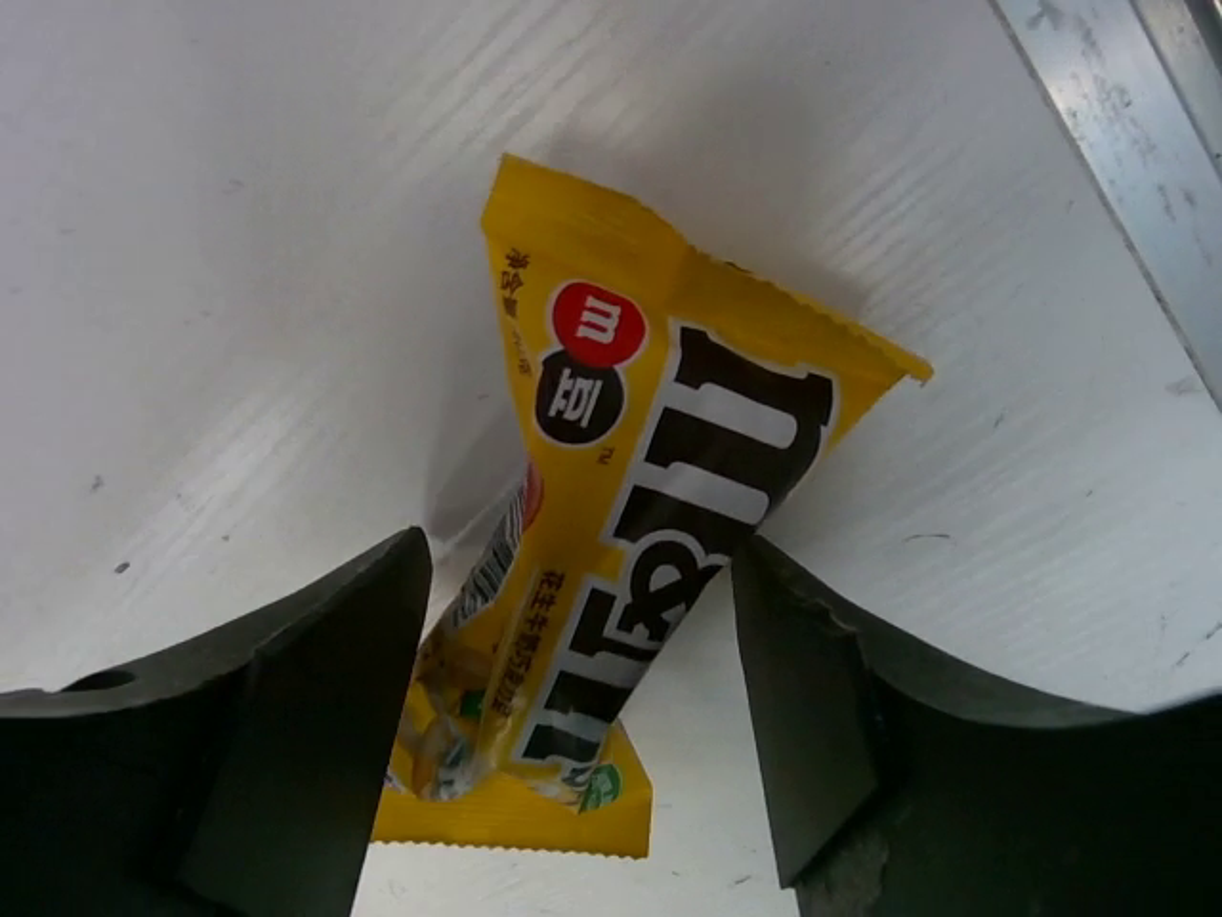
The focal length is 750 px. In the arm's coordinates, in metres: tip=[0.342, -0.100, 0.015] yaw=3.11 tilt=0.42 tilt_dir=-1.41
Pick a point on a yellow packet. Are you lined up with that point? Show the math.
Yellow packet: at (631, 537)
Spot straight below the gripper: (580, 552)
Offset right in the picture ≈ 0.012 m
Offset up in the picture ≈ 0.025 m
Picture right, in the arm's axes = (cos(yaw), sin(yaw)) = (cos(3.11), sin(3.11)) = (-1.000, 0.032)
Picture up, in the arm's axes = (-sin(yaw), cos(yaw)) = (-0.032, -1.000)
Move = offset right · picture right + offset up · picture up = 0.012 · (-1.000, 0.032) + 0.025 · (-0.032, -1.000) = (-0.013, -0.025) m
Target = tip + move = (0.342, -0.100) + (-0.013, -0.025) = (0.329, -0.125) m
Distance to move = √((-0.013)² + (-0.025)²) = 0.028 m
Lined up (within 0.02 m)? 0.028 ≥ 0.02, so no
